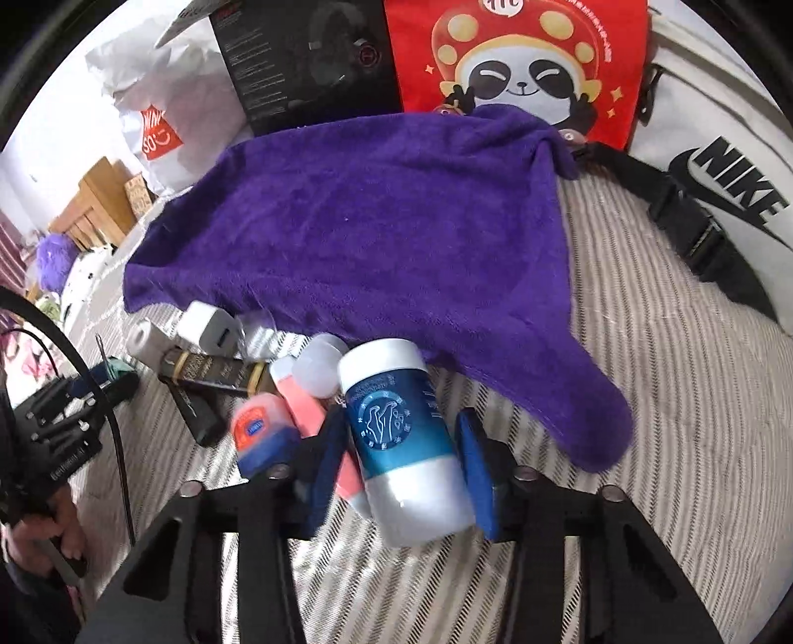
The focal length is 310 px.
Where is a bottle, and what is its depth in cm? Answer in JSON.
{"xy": [417, 493], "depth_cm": 8.8}
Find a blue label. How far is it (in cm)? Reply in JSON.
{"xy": [397, 423], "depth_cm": 9.8}
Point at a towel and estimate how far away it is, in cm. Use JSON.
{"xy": [422, 229], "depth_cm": 18.6}
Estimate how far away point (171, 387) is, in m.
0.15
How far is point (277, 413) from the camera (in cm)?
12.5
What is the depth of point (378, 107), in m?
0.26
